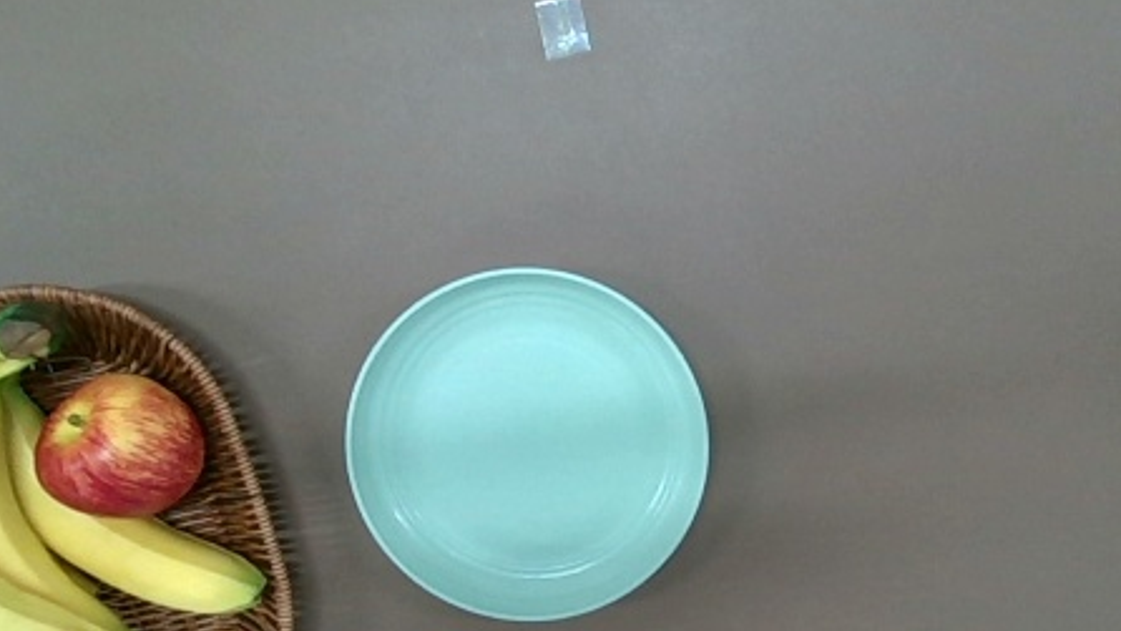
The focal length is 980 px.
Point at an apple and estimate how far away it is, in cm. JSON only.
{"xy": [124, 441], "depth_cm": 47.5}
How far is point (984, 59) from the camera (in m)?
0.514
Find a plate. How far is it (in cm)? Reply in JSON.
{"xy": [526, 436], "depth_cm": 54.7}
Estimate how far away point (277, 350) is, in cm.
54.1
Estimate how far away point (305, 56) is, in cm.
51.0
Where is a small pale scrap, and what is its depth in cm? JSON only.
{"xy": [564, 28], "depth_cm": 50.9}
